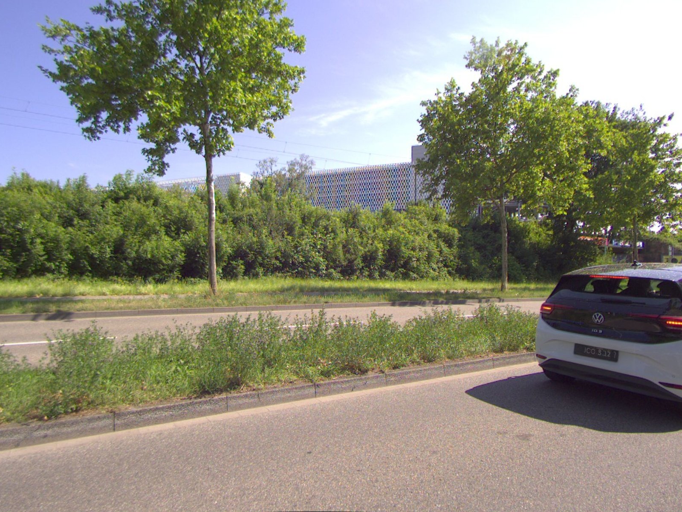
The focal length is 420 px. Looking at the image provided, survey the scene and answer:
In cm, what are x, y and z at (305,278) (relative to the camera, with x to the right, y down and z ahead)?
(-204, 125, 2402)

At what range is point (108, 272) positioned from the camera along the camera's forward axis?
21.2 metres

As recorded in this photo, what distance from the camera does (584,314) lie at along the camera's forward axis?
14.6 ft

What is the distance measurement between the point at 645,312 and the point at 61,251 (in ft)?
76.6

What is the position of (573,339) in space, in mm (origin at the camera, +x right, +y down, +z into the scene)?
(2393, 828, 4449)

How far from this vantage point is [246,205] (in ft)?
102

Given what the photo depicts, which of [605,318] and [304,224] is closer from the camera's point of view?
[605,318]

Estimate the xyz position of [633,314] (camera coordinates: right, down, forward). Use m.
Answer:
(2.79, 0.54, 4.16)

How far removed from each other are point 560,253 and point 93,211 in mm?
42479

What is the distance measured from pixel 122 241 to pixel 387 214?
20378 mm

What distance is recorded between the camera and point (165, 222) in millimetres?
26868

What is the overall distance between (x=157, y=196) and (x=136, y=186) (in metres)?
1.53

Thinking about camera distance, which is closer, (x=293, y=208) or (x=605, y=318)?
(x=605, y=318)

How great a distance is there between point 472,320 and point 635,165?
85.5 ft

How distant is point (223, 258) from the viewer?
2533cm

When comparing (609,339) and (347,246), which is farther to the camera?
(347,246)

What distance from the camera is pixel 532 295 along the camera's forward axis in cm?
506

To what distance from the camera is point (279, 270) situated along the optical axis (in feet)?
88.8

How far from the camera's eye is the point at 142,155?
604 inches

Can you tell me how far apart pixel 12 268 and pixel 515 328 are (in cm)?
2299

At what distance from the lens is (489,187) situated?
21.5 metres

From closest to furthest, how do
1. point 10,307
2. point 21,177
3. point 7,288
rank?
point 10,307, point 7,288, point 21,177

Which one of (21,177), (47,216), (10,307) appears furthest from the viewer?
(21,177)
